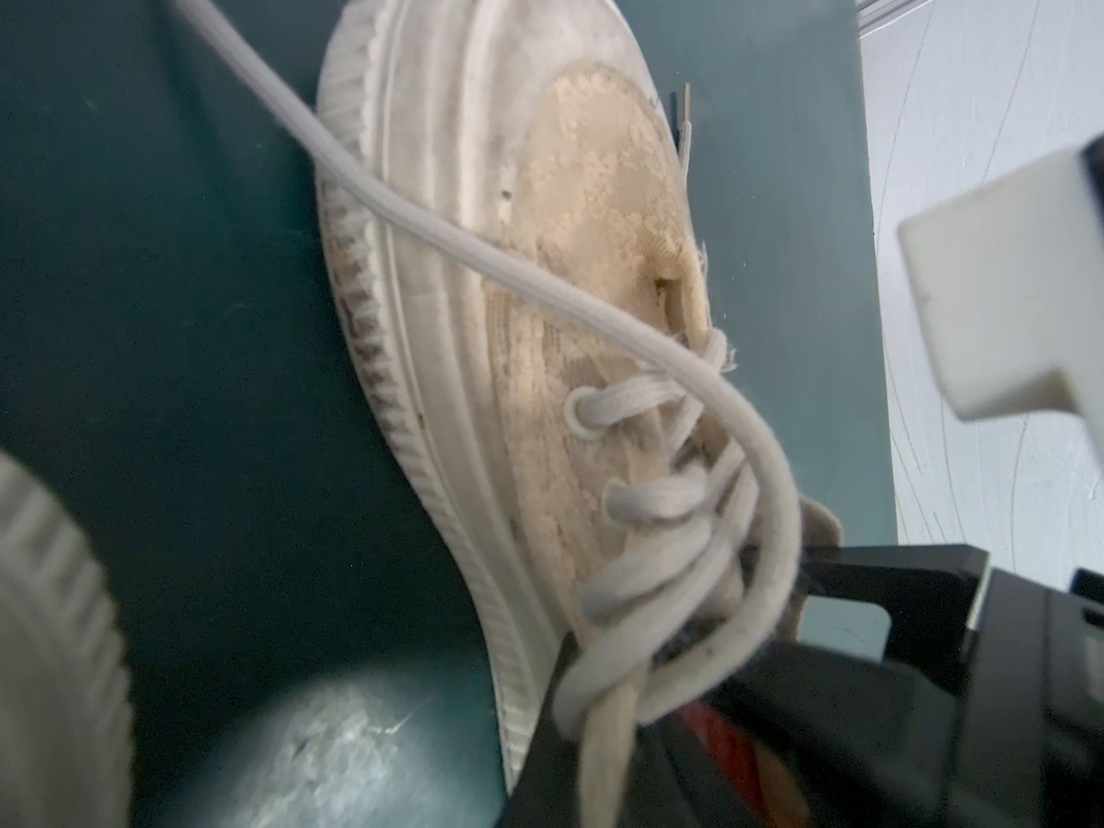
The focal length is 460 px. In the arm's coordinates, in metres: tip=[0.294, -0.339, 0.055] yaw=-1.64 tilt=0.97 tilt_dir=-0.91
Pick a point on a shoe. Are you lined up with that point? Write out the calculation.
Shoe: at (491, 145)
Spot straight below the gripper: (500, 629)
Offset right in the picture ≈ -0.028 m
Offset up in the picture ≈ 0.092 m
Picture right, in the arm's axes = (cos(yaw), sin(yaw)) = (cos(-1.64), sin(-1.64)) = (-0.069, -0.998)
Picture up, in the arm's axes = (-sin(yaw), cos(yaw)) = (0.998, -0.069)
Move = offset right × picture right + offset up × picture up = -0.028 × (-0.069, -0.998) + 0.092 × (0.998, -0.069) = (0.094, 0.022) m
New position = tip + move = (0.294, -0.339) + (0.094, 0.022) = (0.388, -0.317) m
Length of the move = √(0.094² + 0.022²) = 0.097 m
Lined up (within 0.02 m)? 0.097 ≥ 0.02, so no
